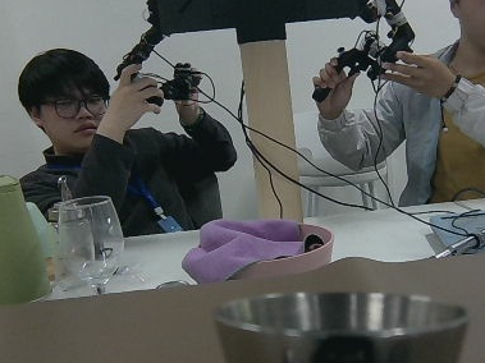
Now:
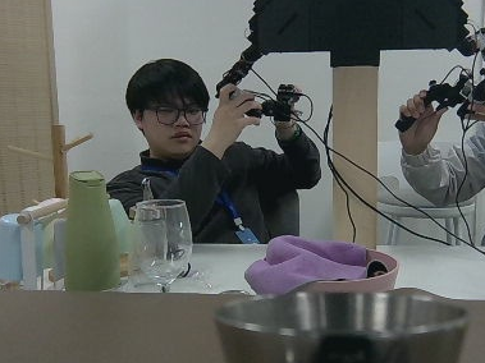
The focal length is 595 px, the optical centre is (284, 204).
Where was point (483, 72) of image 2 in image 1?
[390, 35]
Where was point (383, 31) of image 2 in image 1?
[286, 3]
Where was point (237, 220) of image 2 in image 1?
[157, 209]
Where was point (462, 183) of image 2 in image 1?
[379, 144]
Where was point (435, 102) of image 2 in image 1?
[347, 68]
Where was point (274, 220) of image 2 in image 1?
[195, 205]
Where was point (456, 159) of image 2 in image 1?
[367, 123]
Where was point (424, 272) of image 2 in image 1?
[353, 240]
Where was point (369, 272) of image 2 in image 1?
[305, 246]
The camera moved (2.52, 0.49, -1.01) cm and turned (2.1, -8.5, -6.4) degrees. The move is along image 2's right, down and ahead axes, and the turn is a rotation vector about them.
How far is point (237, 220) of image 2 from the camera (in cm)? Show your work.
Match in image 1: (157, 209)
Lens distortion: small
Without the rotation = (157, 209) rotated by (-2.1, 8.5, 6.4) degrees = (246, 221)
Parallax in x = 246 − 237 = 9 px, too small to triangulate
Depth by eye ≈ 149.3 cm
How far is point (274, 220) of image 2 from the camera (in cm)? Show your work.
Match in image 1: (195, 205)
Lens distortion: small
Without the rotation = (195, 205) rotated by (-2.1, 8.5, 6.4) degrees = (283, 222)
Parallax in x = 283 − 274 = 9 px, too small to triangulate
Depth by eye ≈ 166.6 cm
